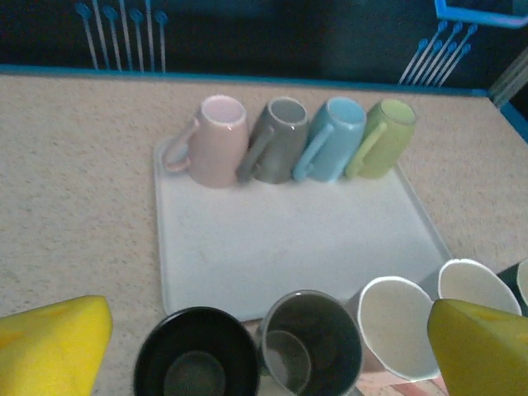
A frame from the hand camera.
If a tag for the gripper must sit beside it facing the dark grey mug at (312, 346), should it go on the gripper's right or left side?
right

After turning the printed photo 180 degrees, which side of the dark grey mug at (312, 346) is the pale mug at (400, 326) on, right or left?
left

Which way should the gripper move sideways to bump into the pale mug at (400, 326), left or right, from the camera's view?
right

